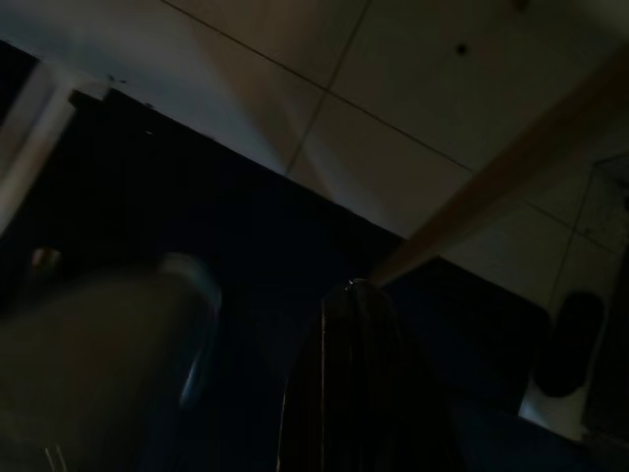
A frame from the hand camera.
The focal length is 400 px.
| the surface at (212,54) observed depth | 24 inches |
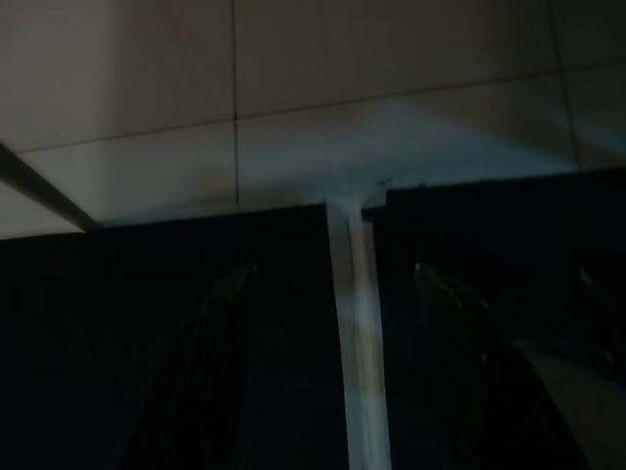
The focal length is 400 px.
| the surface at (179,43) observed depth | 33 inches |
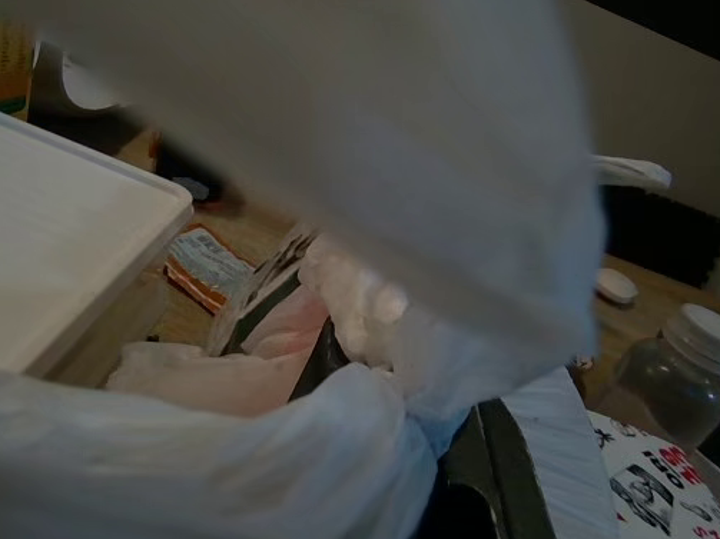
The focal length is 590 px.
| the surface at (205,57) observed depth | 3 inches |
